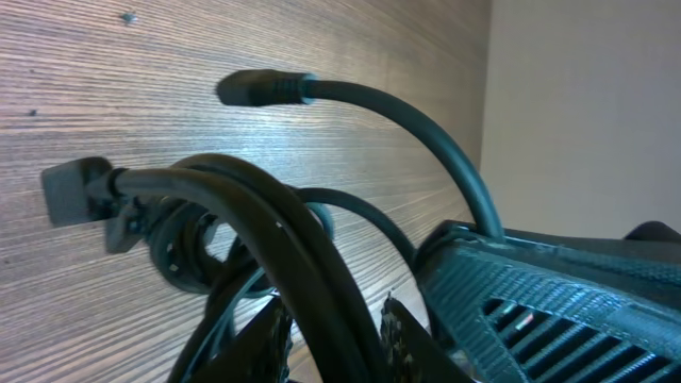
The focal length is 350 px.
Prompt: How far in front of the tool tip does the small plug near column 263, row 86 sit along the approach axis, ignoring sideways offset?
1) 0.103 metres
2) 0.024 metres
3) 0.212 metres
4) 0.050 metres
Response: 4) 0.050 metres

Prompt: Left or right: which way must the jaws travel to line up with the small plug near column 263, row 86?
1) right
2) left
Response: 2) left

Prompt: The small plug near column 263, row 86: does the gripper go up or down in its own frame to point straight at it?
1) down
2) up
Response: 2) up

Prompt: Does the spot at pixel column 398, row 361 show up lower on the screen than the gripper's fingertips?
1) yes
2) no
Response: 1) yes

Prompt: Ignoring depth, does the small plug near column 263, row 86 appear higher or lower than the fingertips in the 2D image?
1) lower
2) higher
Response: 2) higher

